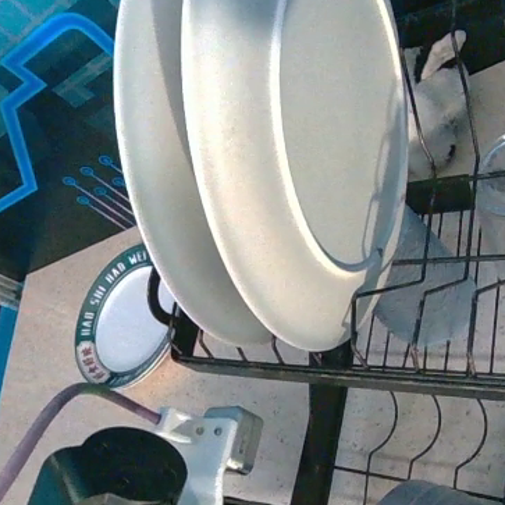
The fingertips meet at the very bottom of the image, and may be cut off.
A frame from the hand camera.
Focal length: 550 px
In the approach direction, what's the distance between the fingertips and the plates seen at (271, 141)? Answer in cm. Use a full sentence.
The forward distance from the fingertips along the gripper's axis to the plates seen at (271, 141) is 12.7 centimeters.
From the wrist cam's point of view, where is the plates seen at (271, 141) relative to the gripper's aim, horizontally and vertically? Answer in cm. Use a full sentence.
To line the gripper up with the plates seen at (271, 141), it should move 0.7 centimeters to the right and 3.3 centimeters up.
